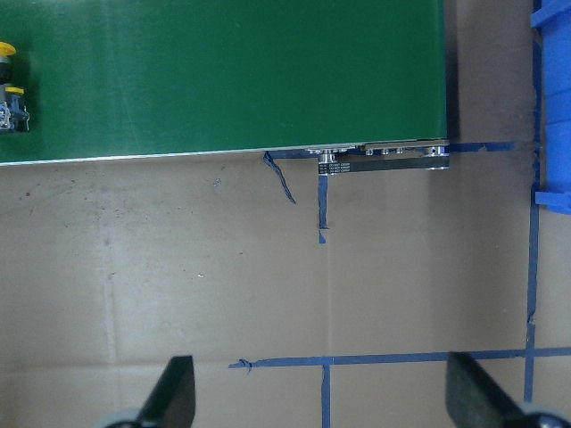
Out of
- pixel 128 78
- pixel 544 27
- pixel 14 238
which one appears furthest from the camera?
pixel 14 238

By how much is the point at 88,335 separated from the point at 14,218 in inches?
6.17

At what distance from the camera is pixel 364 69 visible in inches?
15.08

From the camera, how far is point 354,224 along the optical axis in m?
0.47

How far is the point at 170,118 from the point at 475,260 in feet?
1.19

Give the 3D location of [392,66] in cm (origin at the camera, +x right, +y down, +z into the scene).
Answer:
(9.7, -13.6, 38.3)

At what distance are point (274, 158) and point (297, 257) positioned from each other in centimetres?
11.4

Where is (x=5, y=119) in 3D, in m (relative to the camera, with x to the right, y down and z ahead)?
(-0.258, -0.086, 0.378)

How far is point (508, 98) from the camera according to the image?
0.45 m

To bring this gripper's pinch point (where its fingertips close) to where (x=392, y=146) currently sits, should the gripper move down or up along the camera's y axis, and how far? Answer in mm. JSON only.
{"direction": "up", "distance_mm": 120}

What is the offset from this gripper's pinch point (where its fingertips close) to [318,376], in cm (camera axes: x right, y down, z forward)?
(2.4, 13.2, 32.4)

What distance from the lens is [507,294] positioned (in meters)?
0.47

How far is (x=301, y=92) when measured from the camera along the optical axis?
38.5cm

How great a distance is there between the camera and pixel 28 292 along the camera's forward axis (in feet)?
1.56

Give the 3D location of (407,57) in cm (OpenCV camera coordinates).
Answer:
(11.0, -14.4, 38.2)

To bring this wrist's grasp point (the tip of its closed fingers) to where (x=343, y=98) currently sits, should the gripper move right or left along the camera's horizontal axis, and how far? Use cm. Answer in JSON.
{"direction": "right", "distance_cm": 4.1}

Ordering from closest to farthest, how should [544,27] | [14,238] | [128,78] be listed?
[128,78] < [544,27] < [14,238]

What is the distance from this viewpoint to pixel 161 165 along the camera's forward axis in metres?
0.46

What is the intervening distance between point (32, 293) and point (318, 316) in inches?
12.98

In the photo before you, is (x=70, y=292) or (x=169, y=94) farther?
(x=70, y=292)

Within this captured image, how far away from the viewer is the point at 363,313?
47.7 cm

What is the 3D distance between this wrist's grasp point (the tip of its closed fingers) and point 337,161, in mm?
278

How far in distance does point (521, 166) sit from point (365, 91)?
21.1cm

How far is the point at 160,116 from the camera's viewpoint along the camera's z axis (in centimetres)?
38.6

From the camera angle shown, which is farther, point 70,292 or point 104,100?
point 70,292

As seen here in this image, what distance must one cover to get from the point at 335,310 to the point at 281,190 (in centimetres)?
15.2
